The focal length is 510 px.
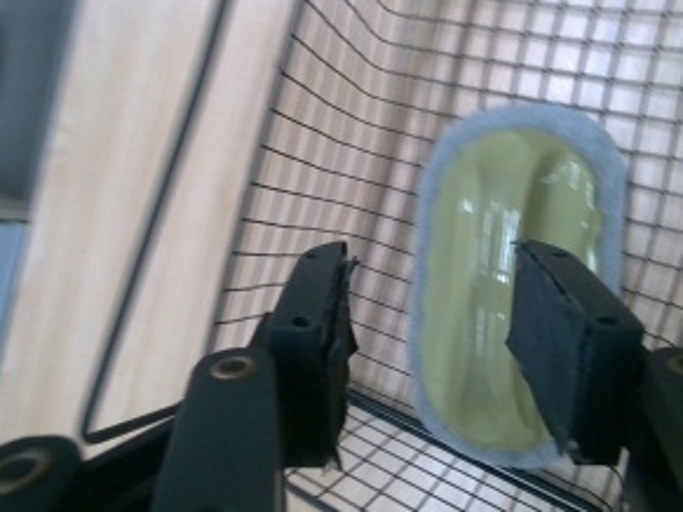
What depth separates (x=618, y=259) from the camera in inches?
6.83

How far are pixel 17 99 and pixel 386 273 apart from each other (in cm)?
144.8

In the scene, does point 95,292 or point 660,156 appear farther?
point 95,292

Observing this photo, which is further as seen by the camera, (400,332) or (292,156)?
(292,156)

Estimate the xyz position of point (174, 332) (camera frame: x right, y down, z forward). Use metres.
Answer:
(-0.097, 0.045, 0.304)

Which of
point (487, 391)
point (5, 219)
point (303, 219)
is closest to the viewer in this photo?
point (487, 391)

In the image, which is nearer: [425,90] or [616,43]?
[616,43]

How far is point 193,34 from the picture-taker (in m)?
0.304

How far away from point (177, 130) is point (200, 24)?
6.3 cm

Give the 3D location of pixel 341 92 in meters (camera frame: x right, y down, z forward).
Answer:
(0.000, -0.081, 0.252)

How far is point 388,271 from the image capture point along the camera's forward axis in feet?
0.770

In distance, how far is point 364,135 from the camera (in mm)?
244

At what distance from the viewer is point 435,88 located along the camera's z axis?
0.227m

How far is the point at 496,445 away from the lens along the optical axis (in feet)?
0.581

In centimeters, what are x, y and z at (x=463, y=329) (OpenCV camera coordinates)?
(4.2, 2.6, 17.3)

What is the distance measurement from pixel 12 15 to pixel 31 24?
3.71 inches

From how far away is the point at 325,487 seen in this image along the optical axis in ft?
0.823

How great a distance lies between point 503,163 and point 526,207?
1.8cm

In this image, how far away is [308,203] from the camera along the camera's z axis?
0.258 m

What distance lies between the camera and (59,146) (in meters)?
0.364

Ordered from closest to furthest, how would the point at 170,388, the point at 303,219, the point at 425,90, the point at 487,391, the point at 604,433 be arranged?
1. the point at 604,433
2. the point at 487,391
3. the point at 425,90
4. the point at 303,219
5. the point at 170,388

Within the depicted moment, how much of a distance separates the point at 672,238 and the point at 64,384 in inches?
14.51

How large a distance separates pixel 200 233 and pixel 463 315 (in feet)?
0.579
